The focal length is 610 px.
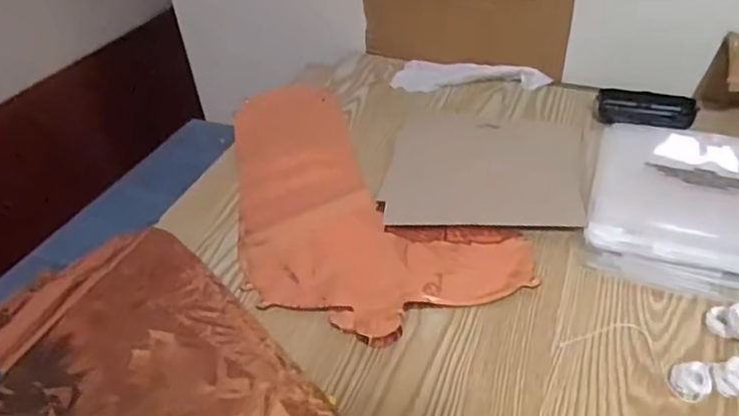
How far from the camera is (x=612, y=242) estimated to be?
0.543m

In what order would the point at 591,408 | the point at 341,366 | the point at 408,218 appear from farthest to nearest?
1. the point at 408,218
2. the point at 341,366
3. the point at 591,408

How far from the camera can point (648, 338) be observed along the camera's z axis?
0.472 metres

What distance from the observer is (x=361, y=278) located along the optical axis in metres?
0.537

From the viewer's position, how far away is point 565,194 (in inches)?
23.67

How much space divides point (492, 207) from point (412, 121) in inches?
7.68

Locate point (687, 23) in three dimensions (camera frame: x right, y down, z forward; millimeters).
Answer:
(396, -230, 734)

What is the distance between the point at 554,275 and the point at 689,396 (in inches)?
5.62

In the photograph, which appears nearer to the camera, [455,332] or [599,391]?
[599,391]

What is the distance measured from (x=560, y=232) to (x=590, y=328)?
0.109m

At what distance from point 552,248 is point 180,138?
50.5 cm

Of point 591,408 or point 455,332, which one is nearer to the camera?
point 591,408

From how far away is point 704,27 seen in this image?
728 mm

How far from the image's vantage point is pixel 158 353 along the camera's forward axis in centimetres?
49.5

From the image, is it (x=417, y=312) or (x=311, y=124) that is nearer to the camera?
(x=417, y=312)

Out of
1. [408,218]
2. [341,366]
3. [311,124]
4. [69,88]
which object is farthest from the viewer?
[69,88]

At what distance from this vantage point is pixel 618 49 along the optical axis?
778mm

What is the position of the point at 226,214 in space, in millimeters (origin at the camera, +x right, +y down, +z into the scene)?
(-149, 7, 643)

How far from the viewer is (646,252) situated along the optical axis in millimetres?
534

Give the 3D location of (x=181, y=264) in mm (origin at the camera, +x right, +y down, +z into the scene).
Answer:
(-177, 53, 579)

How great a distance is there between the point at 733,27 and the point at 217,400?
0.708 metres

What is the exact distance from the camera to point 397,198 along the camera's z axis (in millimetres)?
626

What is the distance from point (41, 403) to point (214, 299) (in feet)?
0.485
